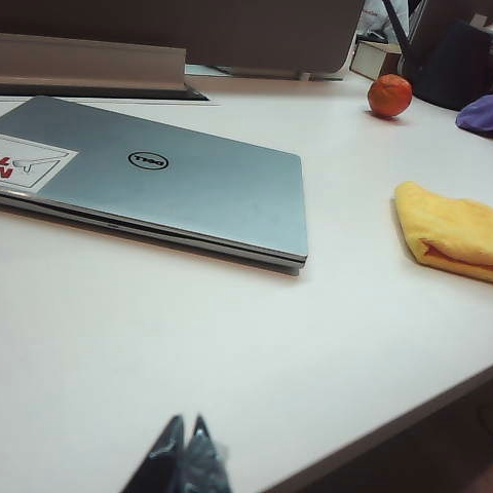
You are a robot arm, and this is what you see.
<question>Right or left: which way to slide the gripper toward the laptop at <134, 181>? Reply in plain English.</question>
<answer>Measured against the claw, the laptop at <134, 181> lies left.</answer>
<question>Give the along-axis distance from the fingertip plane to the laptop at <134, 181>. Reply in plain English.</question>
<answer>The approach-axis offset between the TCP and the laptop at <134, 181> is 13.3 inches.</answer>
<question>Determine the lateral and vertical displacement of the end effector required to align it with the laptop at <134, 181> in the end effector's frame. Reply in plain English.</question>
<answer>Aligning the claw with the laptop at <134, 181> in the gripper frame takes 3.4 inches left and 2.9 inches down.</answer>
